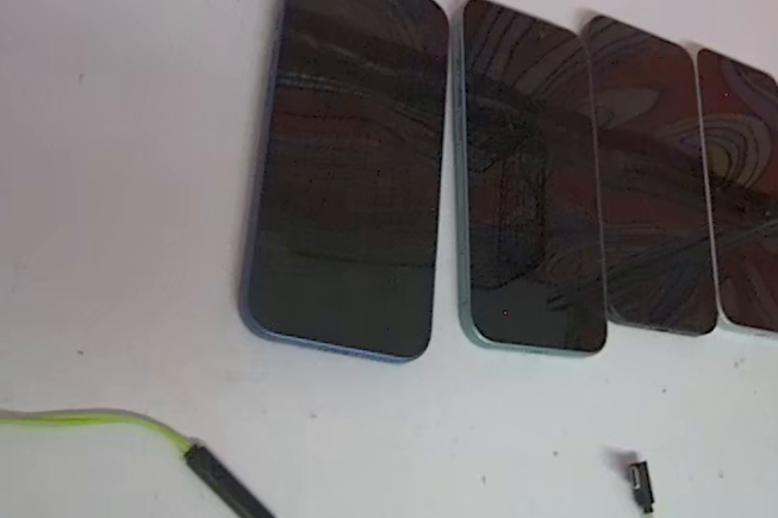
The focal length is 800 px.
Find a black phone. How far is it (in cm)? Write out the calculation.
Position in the image: (640, 67)
Edges: (638, 29), (664, 330)
Apparent size = sqrt((664 - 638)^2 + (330 - 29)^2) = 302 px
Actual size ≈ 14.9 cm
Depth = focal length * actual size / apparent size = 800 * 14.9 / 302 = 39.5 cm
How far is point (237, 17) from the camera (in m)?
0.30
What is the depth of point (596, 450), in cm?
33.5
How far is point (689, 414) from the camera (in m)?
0.37
